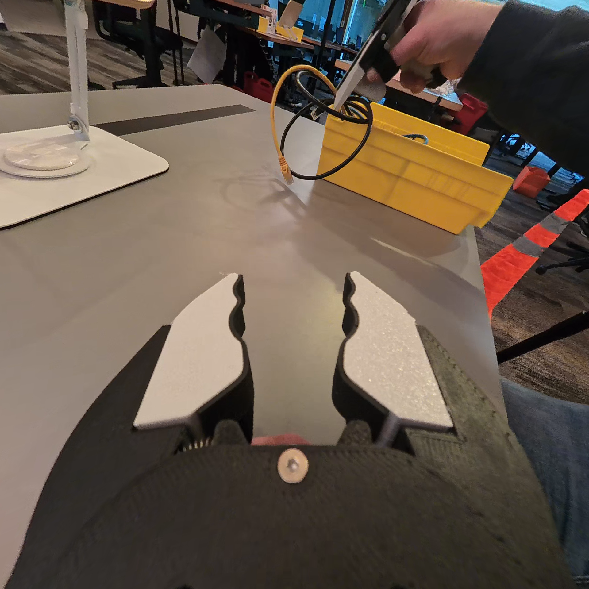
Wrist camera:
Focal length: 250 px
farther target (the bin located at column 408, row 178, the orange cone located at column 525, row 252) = the orange cone
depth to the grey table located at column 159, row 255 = 9 inches
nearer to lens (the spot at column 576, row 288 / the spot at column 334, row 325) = the spot at column 334, row 325
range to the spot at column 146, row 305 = 8 inches
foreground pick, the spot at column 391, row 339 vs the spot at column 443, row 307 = the spot at column 391, row 339
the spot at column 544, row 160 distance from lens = 190 inches
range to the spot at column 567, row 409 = 11 inches
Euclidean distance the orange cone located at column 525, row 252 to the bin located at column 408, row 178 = 45 inches
